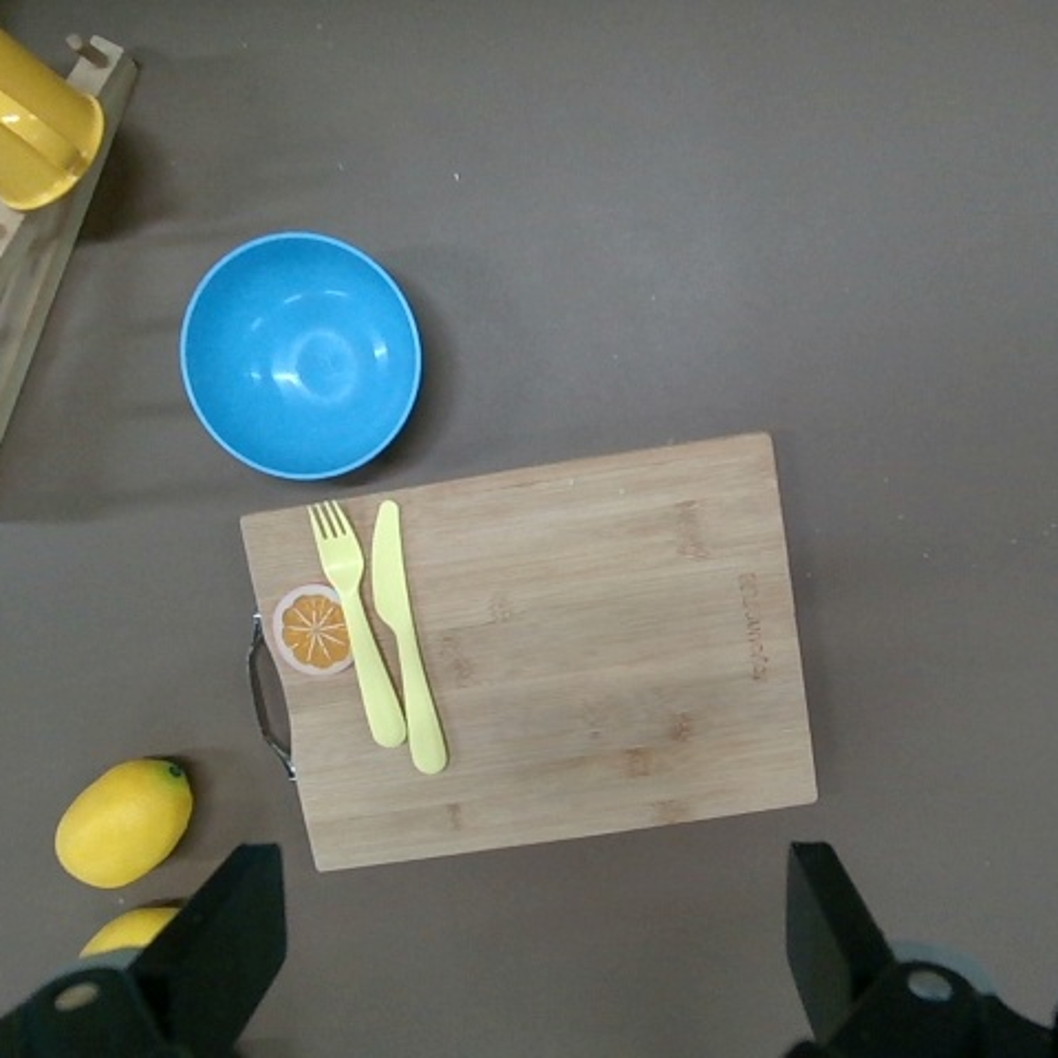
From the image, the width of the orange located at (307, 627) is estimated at 48 mm.
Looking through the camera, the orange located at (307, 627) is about 526 mm away.
